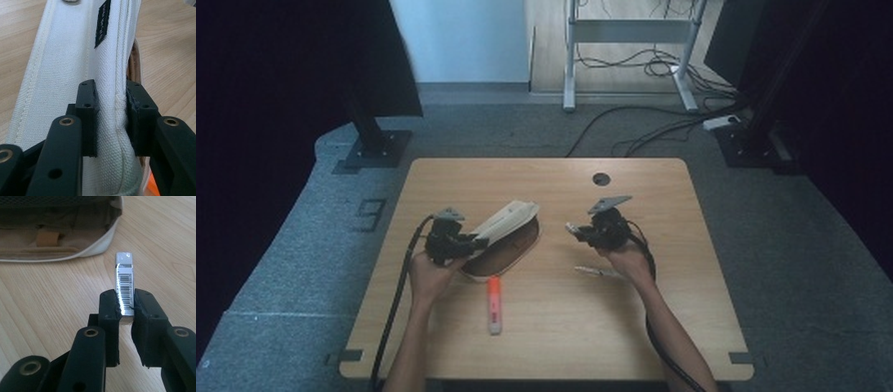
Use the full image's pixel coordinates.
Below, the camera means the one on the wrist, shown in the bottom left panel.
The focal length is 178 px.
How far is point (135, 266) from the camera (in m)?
0.191
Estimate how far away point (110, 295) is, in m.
0.096
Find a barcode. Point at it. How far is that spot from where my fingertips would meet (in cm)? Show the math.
Where the fingertips would meet: pixel (123, 304), depth ≈ 11.2 cm
Barcode: pixel (125, 289), depth ≈ 9.6 cm
Ahead = object depth - fingertip depth = 9.6 - 11.2 = -1.6 cm
Right of the fingertips ≈ 0.0 cm
Down from the fingertips ≈ -0.9 cm
Total distance = √(ahead² + right² + down²) = √((-1.6)² + 0.0² + (-0.9)²) = 1.8 cm
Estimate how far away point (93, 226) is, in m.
0.211
